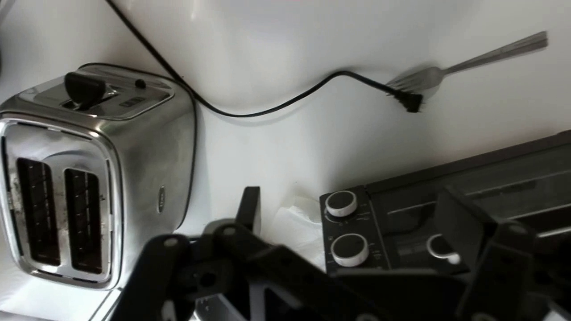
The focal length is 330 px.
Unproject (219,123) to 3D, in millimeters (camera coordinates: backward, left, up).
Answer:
(-496, 103, 59)

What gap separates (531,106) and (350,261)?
13.14 inches

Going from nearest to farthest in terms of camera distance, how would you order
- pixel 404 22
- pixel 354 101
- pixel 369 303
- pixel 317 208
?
pixel 369 303 < pixel 404 22 < pixel 354 101 < pixel 317 208

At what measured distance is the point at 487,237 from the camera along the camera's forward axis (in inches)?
4.85

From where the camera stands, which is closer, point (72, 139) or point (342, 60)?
point (72, 139)

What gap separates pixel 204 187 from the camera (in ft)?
1.788

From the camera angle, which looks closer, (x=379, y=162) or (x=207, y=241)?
(x=207, y=241)

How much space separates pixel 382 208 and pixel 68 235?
14.97 inches

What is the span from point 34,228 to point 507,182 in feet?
1.852

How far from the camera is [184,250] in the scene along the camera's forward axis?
105 millimetres

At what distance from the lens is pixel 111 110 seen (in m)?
0.353

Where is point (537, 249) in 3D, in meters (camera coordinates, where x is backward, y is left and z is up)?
(-0.111, -0.085, -0.030)

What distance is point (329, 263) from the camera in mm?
391

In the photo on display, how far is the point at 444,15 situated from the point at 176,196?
1.445 ft

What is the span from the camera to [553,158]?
0.419 metres

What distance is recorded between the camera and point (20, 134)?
32.4cm

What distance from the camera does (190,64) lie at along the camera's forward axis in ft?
1.518
